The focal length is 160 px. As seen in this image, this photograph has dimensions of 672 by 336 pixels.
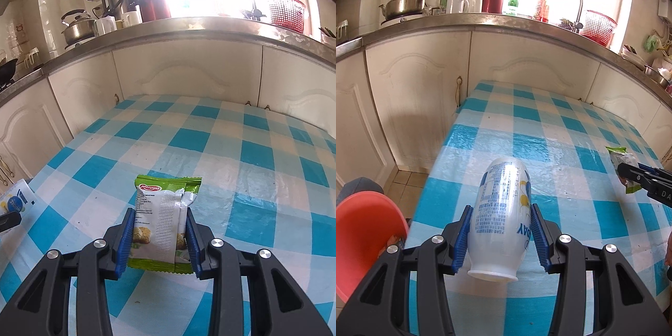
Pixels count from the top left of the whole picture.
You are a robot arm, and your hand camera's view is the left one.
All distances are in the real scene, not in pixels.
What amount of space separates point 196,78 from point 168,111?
0.402 ft

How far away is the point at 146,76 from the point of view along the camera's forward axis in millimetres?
394

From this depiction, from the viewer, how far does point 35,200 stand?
0.495 ft

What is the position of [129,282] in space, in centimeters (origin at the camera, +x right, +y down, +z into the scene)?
(-3.3, 9.9, 11.2)

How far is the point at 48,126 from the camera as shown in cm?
59.3

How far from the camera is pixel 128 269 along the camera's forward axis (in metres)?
0.121

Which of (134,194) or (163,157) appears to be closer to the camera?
(134,194)

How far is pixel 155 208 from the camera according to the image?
0.108 m

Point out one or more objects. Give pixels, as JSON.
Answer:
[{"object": "kettle", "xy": [78, 27]}]

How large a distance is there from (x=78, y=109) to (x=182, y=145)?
571 millimetres

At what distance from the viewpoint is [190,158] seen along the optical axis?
8.63 inches

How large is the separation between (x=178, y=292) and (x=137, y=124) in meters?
0.282

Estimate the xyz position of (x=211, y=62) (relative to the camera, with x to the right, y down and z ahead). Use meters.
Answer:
(0.103, -0.247, 0.311)

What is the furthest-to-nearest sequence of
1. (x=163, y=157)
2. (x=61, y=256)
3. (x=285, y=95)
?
(x=285, y=95), (x=163, y=157), (x=61, y=256)

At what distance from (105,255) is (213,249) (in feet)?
0.181

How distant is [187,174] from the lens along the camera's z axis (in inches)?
7.84

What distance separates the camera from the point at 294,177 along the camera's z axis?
0.579ft

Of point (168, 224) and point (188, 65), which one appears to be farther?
point (188, 65)
